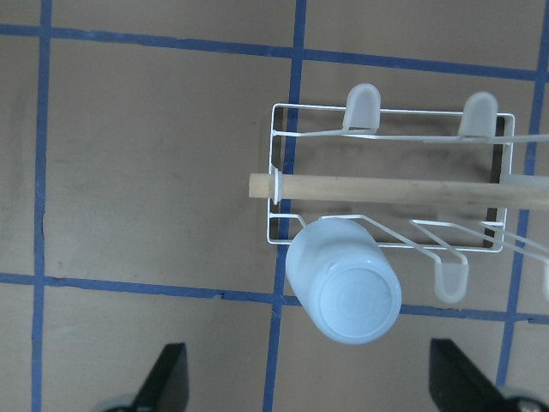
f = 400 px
What planar nudge makes the fingers point straight at the wooden rod? Measure in meters.
Right: 0.004 meters; up: 0.061 meters.
how far forward along the approach axis is the wooden rod relative to the finger tips
Measure in meters.
0.062 meters.
